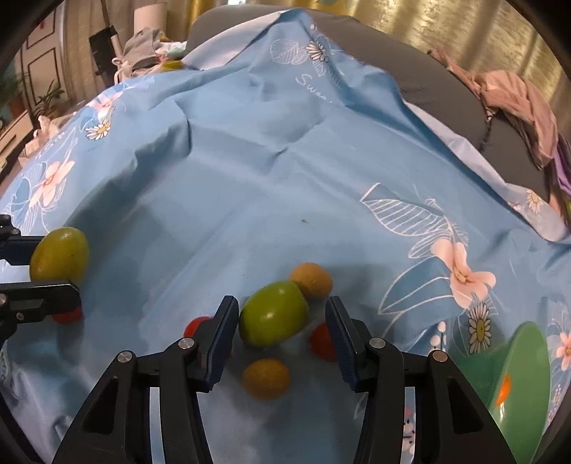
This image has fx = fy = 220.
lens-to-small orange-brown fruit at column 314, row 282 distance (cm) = 13.5
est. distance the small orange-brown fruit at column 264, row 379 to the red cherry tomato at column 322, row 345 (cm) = 4.0
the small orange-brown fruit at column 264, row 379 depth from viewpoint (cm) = 10.0
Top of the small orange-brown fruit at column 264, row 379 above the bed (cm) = 1.9
